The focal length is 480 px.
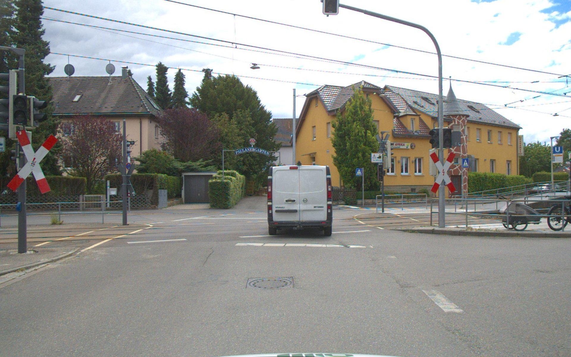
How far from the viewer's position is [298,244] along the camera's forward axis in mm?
11658

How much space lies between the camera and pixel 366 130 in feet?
136

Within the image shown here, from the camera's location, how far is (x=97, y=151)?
3563cm

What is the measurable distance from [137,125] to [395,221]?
29.8 meters

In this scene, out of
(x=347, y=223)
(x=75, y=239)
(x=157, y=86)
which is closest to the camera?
(x=75, y=239)

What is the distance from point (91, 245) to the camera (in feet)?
37.8

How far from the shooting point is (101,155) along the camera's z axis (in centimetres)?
3498

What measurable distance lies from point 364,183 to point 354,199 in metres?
2.53

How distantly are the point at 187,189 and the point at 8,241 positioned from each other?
26.7m

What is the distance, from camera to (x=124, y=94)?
4536 cm

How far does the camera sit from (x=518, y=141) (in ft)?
198

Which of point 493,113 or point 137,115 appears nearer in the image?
point 137,115

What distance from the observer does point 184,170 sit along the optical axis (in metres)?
38.7

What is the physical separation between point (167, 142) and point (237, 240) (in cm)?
3830

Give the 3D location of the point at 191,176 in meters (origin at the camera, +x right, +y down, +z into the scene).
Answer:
(-8.07, 0.04, 39.11)

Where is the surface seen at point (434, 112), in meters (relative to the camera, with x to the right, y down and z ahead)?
(14.76, -6.16, 49.03)

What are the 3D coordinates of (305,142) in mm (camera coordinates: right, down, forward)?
(1580, -3221, 48282)

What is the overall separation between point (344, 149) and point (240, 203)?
391 inches

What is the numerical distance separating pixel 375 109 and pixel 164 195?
67.0ft

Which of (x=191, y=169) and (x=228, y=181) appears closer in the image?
(x=228, y=181)

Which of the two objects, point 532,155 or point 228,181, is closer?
point 228,181

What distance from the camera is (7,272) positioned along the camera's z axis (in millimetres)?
8180

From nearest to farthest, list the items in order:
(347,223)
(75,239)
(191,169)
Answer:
(75,239) → (347,223) → (191,169)
